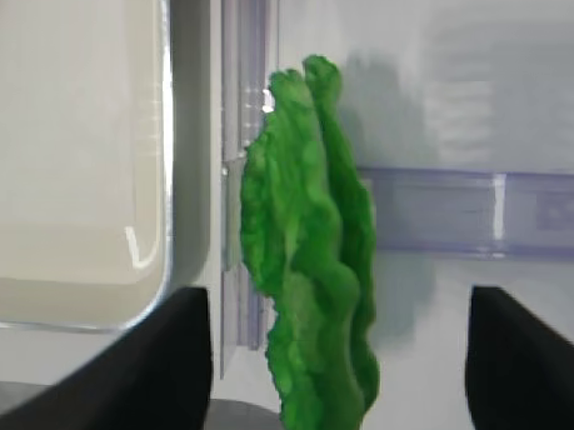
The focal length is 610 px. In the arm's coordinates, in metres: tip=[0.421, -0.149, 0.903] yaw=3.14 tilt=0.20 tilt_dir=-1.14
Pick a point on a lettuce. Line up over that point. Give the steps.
Lettuce: pixel (312, 334)
Where the gripper would land: (348, 273)
Offset right in the image ≈ -0.009 m
Offset up in the image ≈ -0.014 m
Image right, in the arm's axes = (cos(yaw), sin(yaw)) = (cos(3.14), sin(3.14)) = (-1.000, 0.002)
Image up, in the arm's axes = (-sin(yaw), cos(yaw)) = (-0.002, -1.000)
Move = offset right * image right + offset up * image up = -0.009 * (-1.000, 0.002) + (-0.014) * (-0.002, -1.000) = (0.009, 0.014) m
Goal = tip + move = (0.421, -0.149) + (0.009, 0.014) = (0.430, -0.135) m
Length of the move = sqrt(0.009^2 + 0.014^2) = 0.017 m
Lined up already (within 0.02 m)? 0.017 < 0.02, so yes
